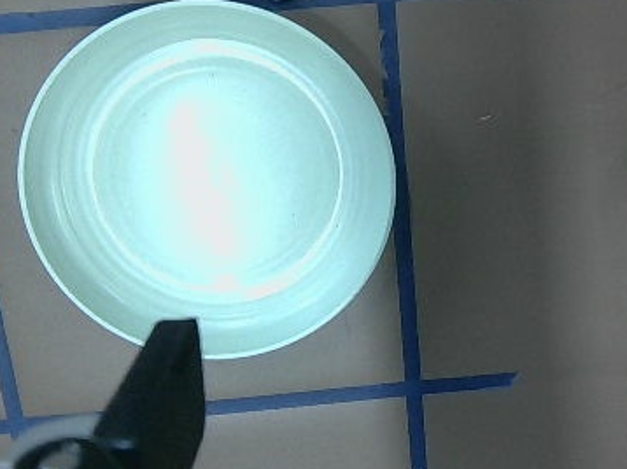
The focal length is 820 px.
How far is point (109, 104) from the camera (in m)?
0.435
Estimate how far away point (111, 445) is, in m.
0.108
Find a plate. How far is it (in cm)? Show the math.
Pixel: (207, 174)
Edge pixels: (21, 138), (392, 216)
Apparent span = sqrt((392 - 21)^2 + (216 - 138)^2) = 379 px
Real span: about 19.8 cm
Distance from the camera = focal length * real span / apparent span = 820 * 19.8 / 379 = 42.8 cm
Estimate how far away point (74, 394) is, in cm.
48.5
